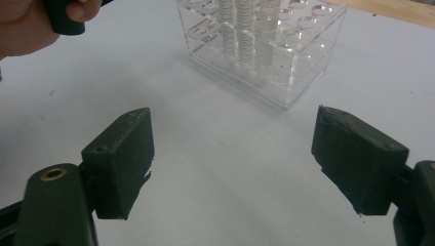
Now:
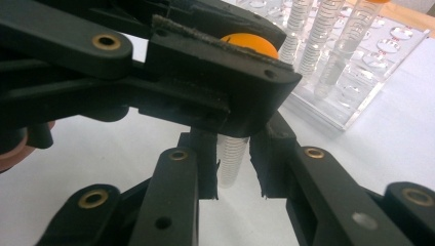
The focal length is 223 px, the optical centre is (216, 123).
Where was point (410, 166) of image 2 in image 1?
hidden
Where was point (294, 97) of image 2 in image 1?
[242, 83]
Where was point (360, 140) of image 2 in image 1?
[302, 116]
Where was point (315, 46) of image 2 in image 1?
[245, 31]
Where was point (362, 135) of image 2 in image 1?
[304, 111]
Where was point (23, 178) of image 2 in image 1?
out of view
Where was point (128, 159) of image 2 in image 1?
hidden
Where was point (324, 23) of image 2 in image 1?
[245, 7]
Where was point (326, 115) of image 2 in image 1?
[271, 96]
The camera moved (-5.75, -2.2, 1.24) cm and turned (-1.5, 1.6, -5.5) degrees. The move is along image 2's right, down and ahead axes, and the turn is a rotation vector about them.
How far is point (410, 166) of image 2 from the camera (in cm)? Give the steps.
Same point in image 1: hidden, so can't triangulate
Estimated depth: about 19.5 cm
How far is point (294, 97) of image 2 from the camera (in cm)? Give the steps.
Same point in image 1: (242, 83)
Lens distortion: small
Without the rotation = (242, 83) rotated by (1.5, -1.6, 5.5) degrees = (240, 79)
Parallax in x = 240 - 294 = -54 px
Pixels from centre = 240 - 216 = 24 px
Depth = (focal length * move right - pixels from centre * move ahead) / parallax = (223 * (-5.75) - 24 * 1.24) / (-54) = (-1282.25 - 29.76) / (-54) = -1312.01 / (-54) = 24.3 cm
